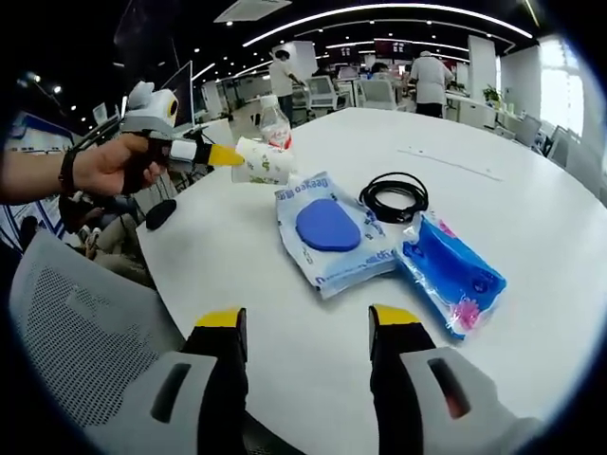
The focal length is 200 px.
camera depth of the cup at (263, 162) (m): 0.251
the surface at (339, 88) camera range (m): 2.485
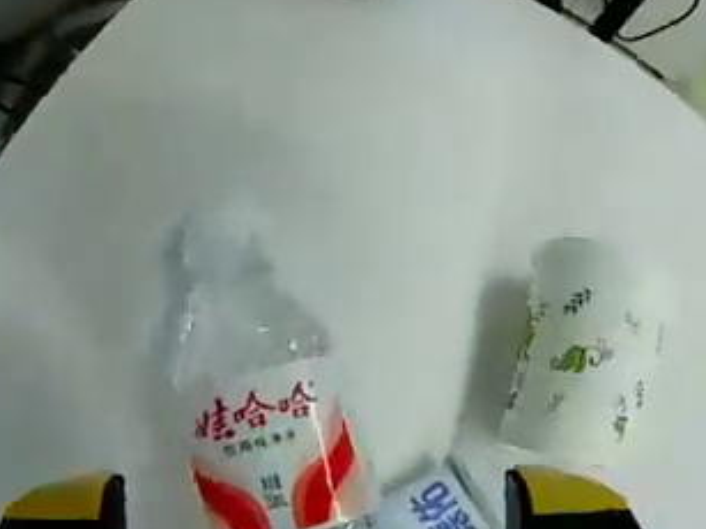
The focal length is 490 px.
camera depth of the cup at (576, 341) (m): 0.161
the surface at (3, 109) camera range (m): 0.827
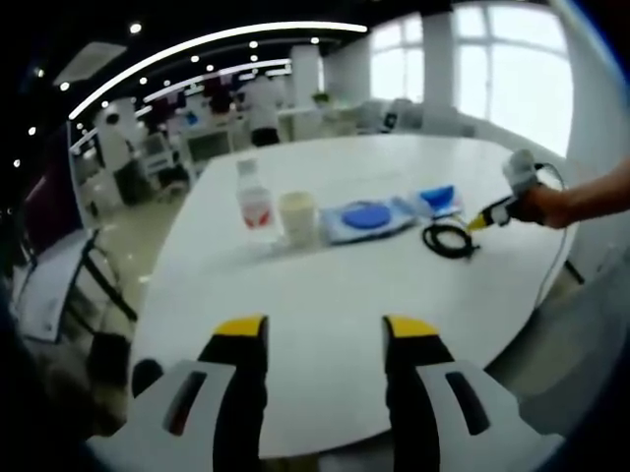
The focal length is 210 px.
camera depth of the blue disc at (368, 216) (m): 0.432
the blue packet at (439, 201) camera range (m): 0.459
